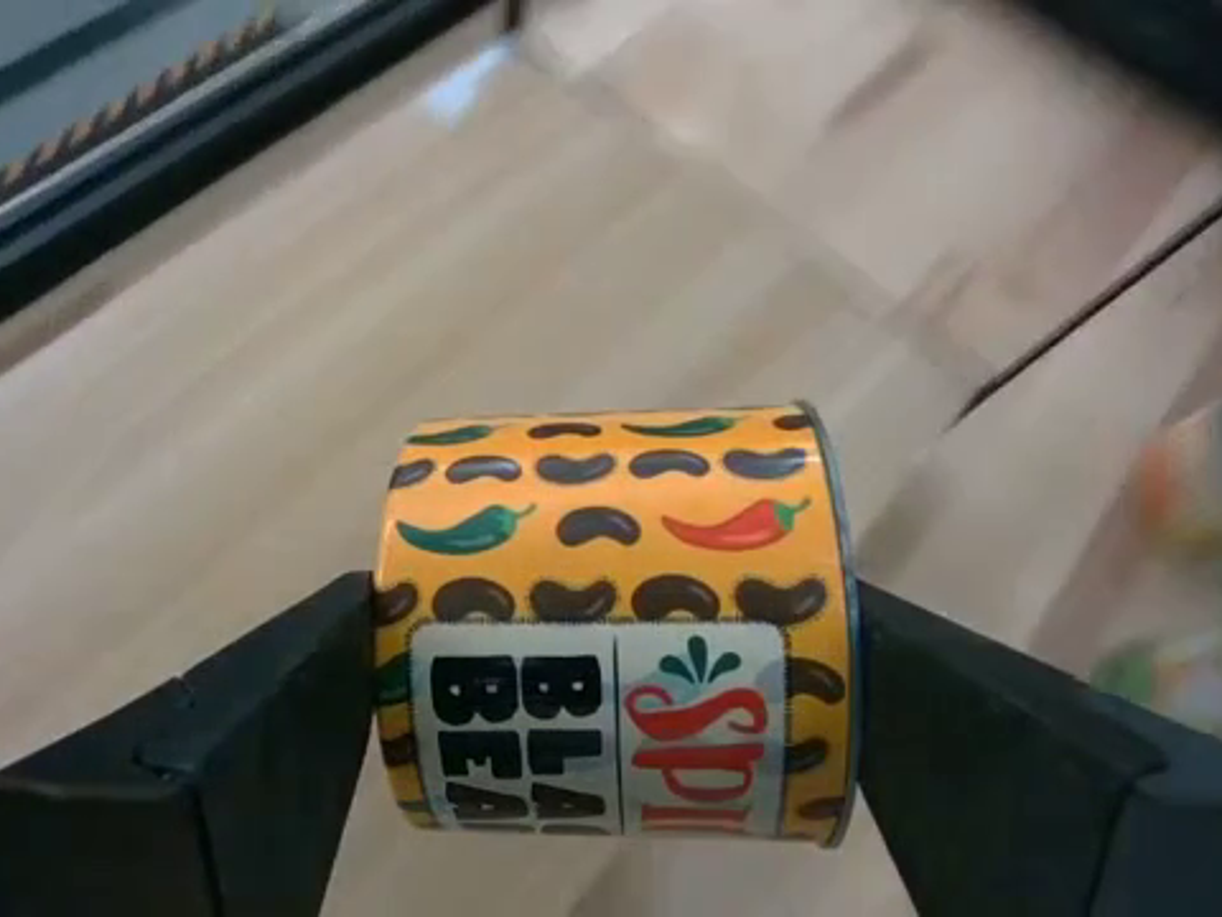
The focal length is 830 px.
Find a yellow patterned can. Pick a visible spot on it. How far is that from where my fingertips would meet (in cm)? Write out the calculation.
Where the fingertips would meet: at (603, 610), depth ~ 11.0 cm
Yellow patterned can: at (617, 612), depth ~ 9.1 cm
Forward = object depth - fingertip depth = 9.1 - 11.0 = -1.9 cm
Right of the fingertips ~ 0.0 cm
Down from the fingertips ~ -0.3 cm
Distance = sqrt(forward**2 + right**2 + down**2) = sqrt((-1.9)**2 + 0.0**2 + (-0.3)**2) = 1.9 cm
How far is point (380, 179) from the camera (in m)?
0.257
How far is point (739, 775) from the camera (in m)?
0.092
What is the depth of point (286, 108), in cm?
30.4
